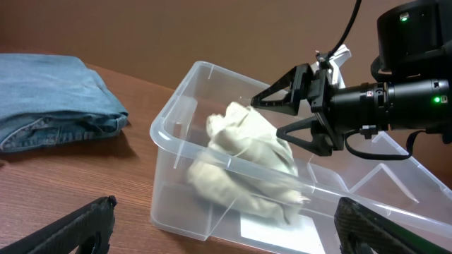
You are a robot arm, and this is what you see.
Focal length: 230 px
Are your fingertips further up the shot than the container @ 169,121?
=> no
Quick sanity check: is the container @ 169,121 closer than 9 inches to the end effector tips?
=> yes
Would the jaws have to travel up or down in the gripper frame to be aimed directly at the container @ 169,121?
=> down
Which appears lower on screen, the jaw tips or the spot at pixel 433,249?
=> the spot at pixel 433,249
